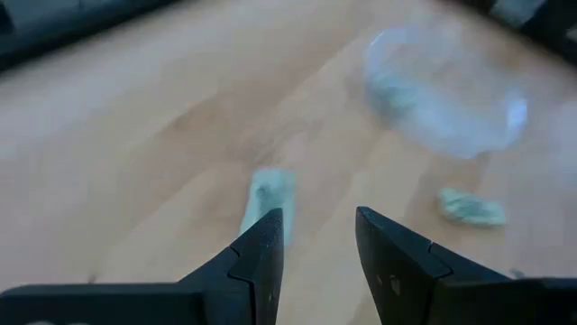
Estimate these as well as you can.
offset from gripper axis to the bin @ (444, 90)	right: 16.2 cm / up: 2.3 cm
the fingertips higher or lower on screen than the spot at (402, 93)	lower
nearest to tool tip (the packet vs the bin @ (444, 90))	packet
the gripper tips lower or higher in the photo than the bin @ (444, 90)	lower
